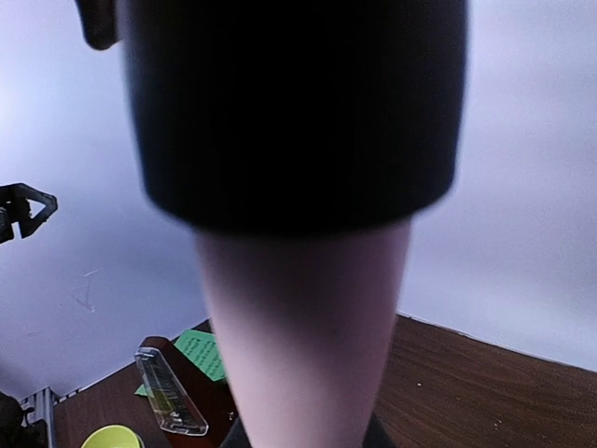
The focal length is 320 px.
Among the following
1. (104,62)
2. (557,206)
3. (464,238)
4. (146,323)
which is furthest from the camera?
(146,323)

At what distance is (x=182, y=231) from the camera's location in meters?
0.727

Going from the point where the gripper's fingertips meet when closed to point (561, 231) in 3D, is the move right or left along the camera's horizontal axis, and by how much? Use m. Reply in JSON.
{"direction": "right", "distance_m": 0.343}

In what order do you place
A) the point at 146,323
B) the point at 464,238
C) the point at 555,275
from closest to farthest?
the point at 555,275 < the point at 464,238 < the point at 146,323

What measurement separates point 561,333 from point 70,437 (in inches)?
34.32

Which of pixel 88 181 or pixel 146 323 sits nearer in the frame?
pixel 88 181

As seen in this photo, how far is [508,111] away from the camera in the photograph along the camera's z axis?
333 mm

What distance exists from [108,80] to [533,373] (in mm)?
967

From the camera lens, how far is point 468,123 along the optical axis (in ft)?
1.260

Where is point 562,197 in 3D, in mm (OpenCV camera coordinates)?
(334, -32, 313)

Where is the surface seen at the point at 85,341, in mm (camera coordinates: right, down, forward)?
(-506, 277, 581)

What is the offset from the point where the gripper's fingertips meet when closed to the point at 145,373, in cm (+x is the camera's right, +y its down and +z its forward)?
(-20.1, 13.8, 24.5)

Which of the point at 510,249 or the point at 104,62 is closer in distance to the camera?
the point at 510,249

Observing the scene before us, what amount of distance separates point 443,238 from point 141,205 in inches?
24.38

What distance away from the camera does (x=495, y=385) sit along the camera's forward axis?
373mm

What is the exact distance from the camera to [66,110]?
50.4 centimetres

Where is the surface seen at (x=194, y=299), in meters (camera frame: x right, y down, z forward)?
(-0.277, 0.197, 0.764)

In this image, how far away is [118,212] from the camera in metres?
0.618

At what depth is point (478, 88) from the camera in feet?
1.158

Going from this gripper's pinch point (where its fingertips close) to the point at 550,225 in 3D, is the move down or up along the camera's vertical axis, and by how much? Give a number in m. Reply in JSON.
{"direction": "up", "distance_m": 0.050}

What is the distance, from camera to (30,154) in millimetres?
468

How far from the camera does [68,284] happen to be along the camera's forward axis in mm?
553

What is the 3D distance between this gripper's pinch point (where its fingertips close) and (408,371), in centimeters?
44.2

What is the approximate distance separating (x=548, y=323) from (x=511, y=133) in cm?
29.0

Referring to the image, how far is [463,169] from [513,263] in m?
0.160

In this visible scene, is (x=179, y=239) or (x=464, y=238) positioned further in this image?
(x=179, y=239)

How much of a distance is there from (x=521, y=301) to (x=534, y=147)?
23.5cm
